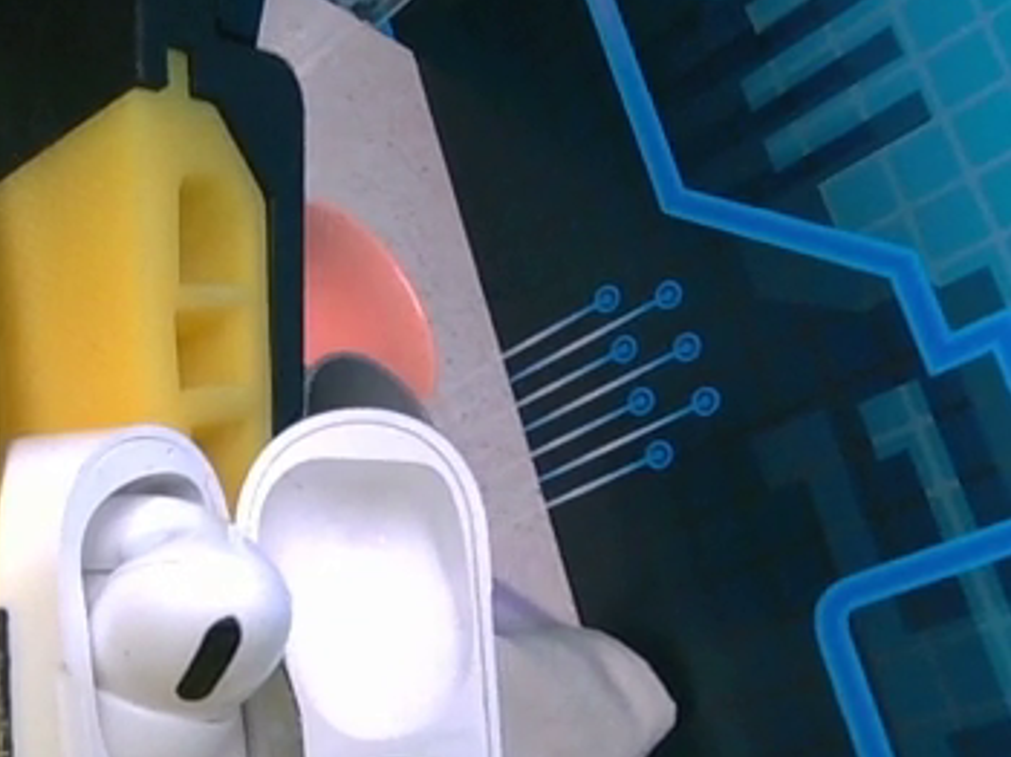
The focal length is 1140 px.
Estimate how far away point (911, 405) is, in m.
0.609
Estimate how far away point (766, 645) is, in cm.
65.1
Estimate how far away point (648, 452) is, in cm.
70.7
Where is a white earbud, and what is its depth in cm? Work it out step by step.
Pixel: (192, 611)
Endpoints: (94, 647), (287, 632)
Apparent size = sqrt((287 - 94)**2 + (647 - 632)**2) = 194 px
True size ~ 1.4 cm
Distance = focal length * true size / apparent size = 1140 * 1.4 / 194 = 8.2 cm
